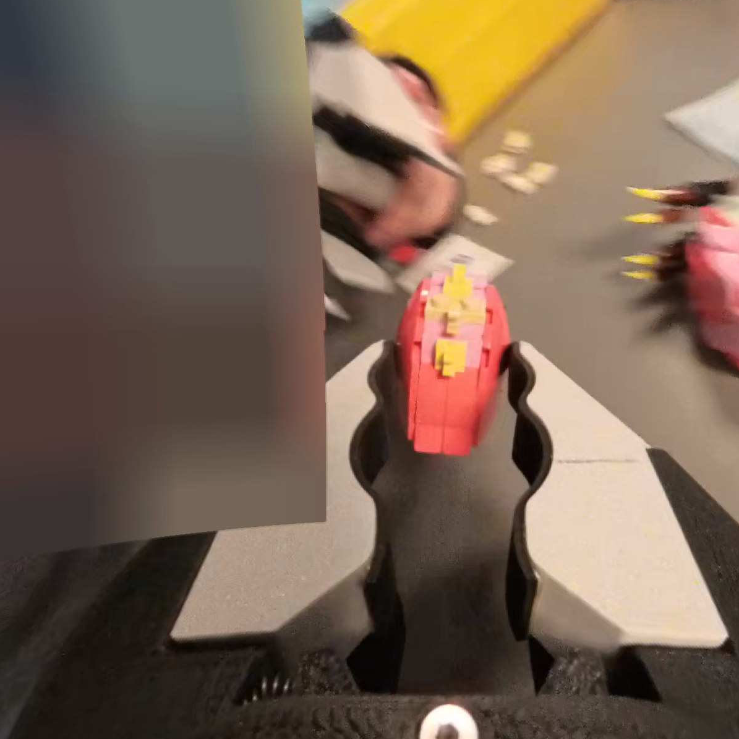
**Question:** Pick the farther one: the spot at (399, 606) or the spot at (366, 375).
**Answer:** spot at (399, 606)

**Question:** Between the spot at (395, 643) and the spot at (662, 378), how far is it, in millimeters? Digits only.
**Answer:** 139

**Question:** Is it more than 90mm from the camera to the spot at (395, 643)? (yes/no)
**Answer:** yes

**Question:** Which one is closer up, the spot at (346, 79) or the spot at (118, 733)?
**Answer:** spot at (118, 733)

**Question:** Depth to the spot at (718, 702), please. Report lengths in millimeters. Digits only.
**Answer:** 48

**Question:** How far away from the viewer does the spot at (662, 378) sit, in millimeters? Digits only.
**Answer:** 177

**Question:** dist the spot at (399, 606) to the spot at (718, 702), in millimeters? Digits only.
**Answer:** 142

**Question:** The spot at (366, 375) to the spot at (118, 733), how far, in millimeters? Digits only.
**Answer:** 77

